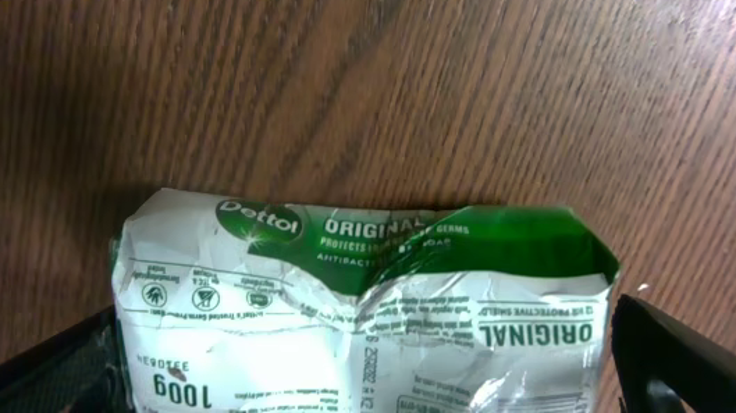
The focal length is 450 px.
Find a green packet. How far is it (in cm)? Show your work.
Location: (301, 308)
Edges: (115, 299), (607, 306)
Size in pixels = sqrt((607 - 115)^2 + (306 - 299)^2) = 492 px
True size: about 8.2 cm
Depth = focal length * true size / size in pixels = 450 * 8.2 / 492 = 7.5 cm
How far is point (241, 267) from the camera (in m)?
0.08
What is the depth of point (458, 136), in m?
0.10
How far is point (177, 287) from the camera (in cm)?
7.7
